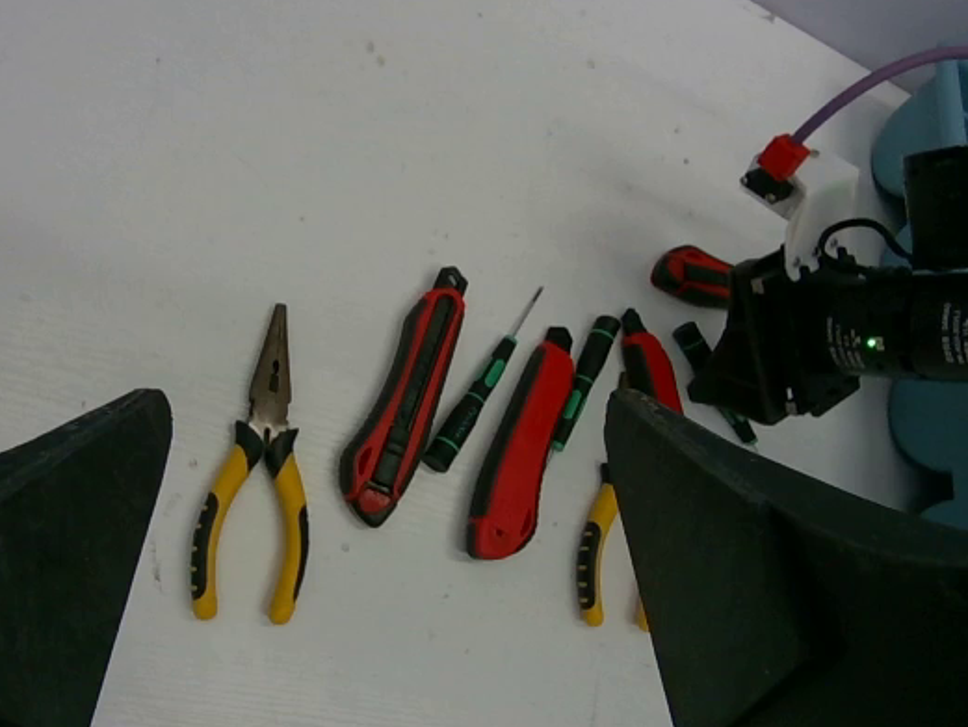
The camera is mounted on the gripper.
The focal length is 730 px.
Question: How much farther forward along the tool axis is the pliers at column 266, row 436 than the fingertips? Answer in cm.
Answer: 11.0 centimeters

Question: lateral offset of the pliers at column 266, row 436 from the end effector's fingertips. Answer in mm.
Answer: 70 millimeters left

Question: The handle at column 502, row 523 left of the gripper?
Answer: no

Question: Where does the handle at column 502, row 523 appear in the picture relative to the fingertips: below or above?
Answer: below

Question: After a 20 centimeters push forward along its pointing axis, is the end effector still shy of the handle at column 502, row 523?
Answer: no

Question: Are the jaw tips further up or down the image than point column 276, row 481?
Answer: up

